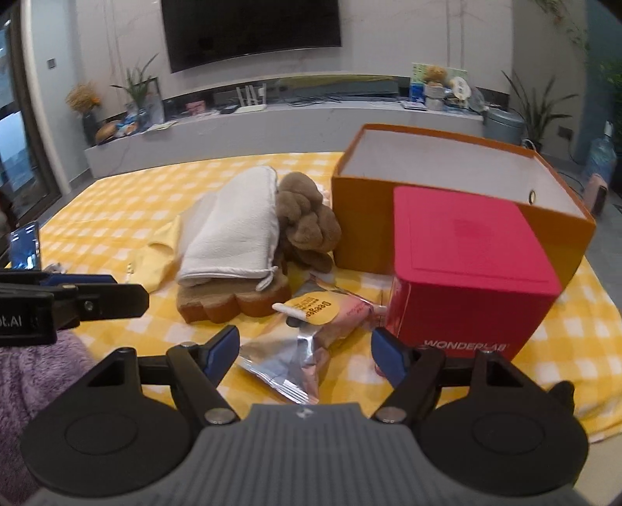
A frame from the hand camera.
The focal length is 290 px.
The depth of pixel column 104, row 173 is 203.9 centimeters.
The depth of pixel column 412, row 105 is 153.5 centimeters.
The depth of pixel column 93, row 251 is 41.4 centimeters.
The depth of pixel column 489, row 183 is 38.9 centimeters.
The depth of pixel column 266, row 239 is 27.4 centimeters.
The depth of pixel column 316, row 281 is 28.8 centimeters.
